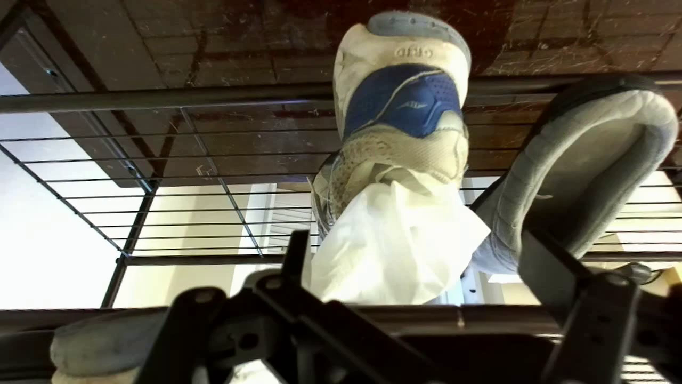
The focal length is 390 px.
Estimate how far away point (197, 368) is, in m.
0.083
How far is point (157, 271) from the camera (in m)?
1.179
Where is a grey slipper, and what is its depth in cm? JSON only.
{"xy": [600, 140], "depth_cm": 27.9}
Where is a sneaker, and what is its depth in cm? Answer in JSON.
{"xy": [403, 56], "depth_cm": 22.1}
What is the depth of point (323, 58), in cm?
44.5
